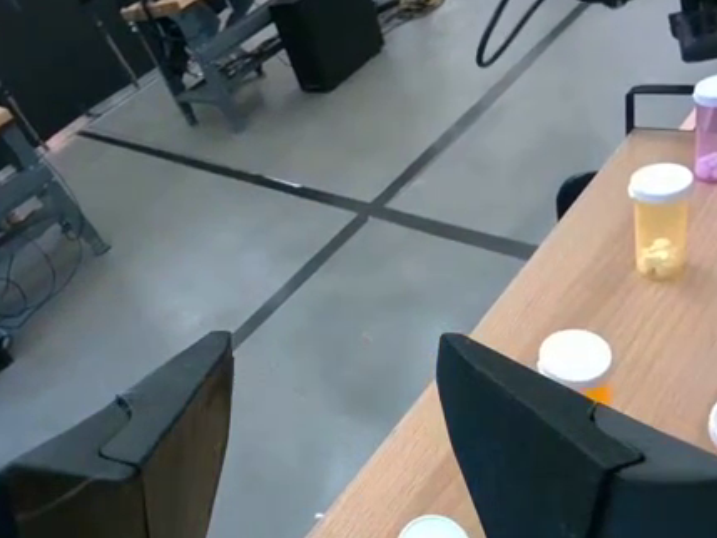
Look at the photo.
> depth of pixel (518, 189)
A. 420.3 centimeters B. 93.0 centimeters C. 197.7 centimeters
C
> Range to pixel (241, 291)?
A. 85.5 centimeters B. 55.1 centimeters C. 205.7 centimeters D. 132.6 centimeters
C
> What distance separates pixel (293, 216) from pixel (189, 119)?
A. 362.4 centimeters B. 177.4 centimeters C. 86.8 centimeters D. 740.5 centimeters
B
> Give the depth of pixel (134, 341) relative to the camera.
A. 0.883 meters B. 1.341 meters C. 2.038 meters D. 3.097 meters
C
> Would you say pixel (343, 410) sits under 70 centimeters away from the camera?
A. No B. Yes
A
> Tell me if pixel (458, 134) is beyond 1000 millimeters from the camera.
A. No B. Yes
B
